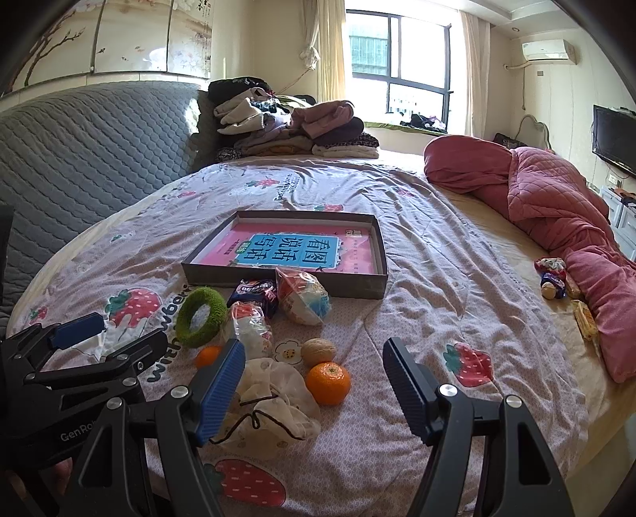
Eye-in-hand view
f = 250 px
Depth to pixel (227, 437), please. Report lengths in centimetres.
14cm or so.
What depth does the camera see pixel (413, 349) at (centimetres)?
Close to 24cm.
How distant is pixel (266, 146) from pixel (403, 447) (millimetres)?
Somewhere around 1502mm.
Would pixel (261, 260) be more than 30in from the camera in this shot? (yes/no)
no
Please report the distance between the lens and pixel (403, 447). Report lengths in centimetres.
Estimated at 16cm.
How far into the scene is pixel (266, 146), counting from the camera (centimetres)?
About 128cm.
